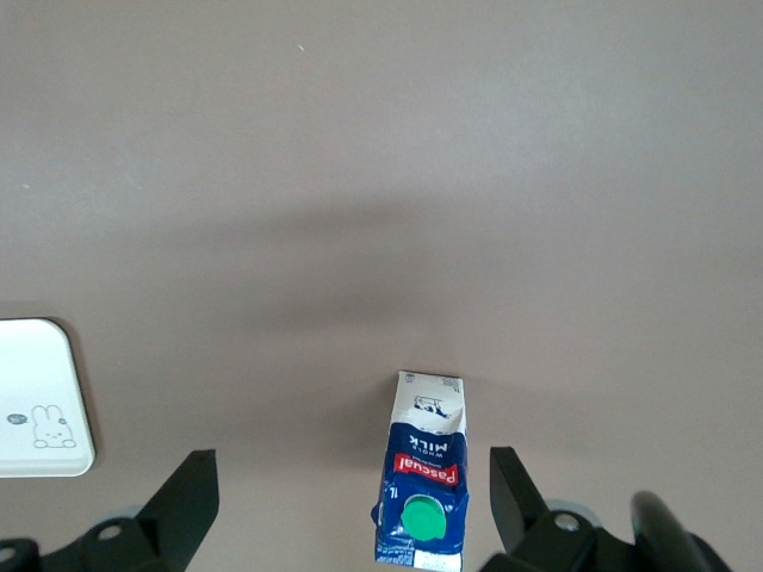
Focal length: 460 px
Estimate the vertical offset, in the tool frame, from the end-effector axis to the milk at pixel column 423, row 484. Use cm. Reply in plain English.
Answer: To bring the jaws onto the milk at pixel column 423, row 484 vertically in the wrist view, the gripper should travel 12.3 cm down.
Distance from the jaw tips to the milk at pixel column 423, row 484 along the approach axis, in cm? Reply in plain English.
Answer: The axial distance from the jaws to the milk at pixel column 423, row 484 is 19.6 cm.
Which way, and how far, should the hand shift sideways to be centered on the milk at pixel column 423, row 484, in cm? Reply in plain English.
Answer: The arm's lateral step to align the jaws with the milk at pixel column 423, row 484 is 4.5 cm right.
